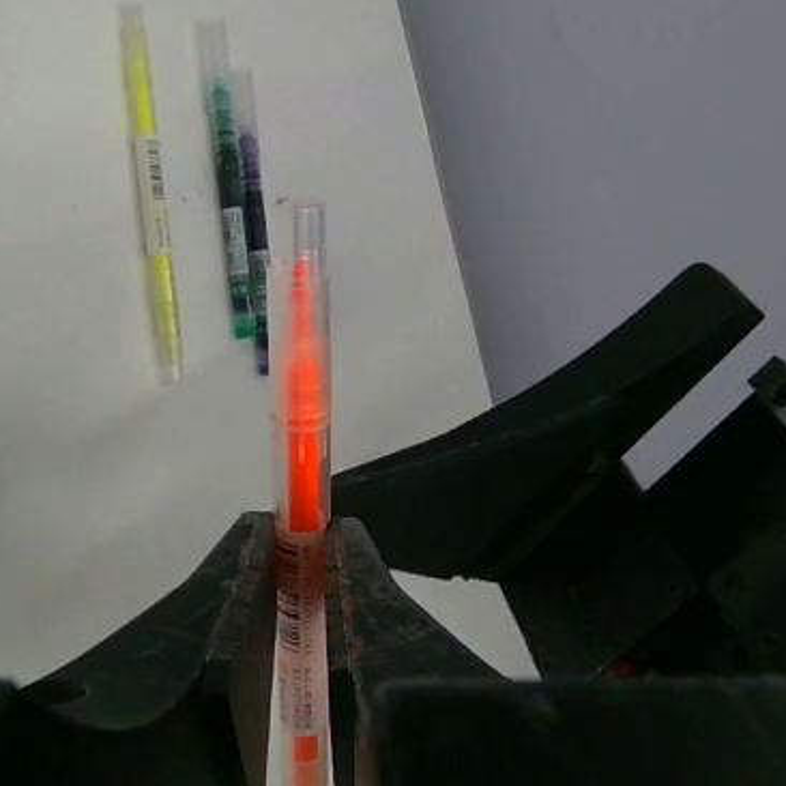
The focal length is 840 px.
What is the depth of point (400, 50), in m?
0.501
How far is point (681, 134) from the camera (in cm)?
49.9
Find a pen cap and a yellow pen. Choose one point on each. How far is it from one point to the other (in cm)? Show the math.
Pen cap: pixel (299, 303), depth ≈ 12.6 cm
Yellow pen: pixel (134, 20), depth ≈ 34.0 cm
Difference in the image plane ≈ 16.8 cm
Depth difference = 34.0 - 12.6 = 21.4 cm
Distance = sqrt(difference in the image plane^2 + depth difference^2) = sqrt(16.8^2 + 21.4^2) = 27.2 cm
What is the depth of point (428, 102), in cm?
57.5
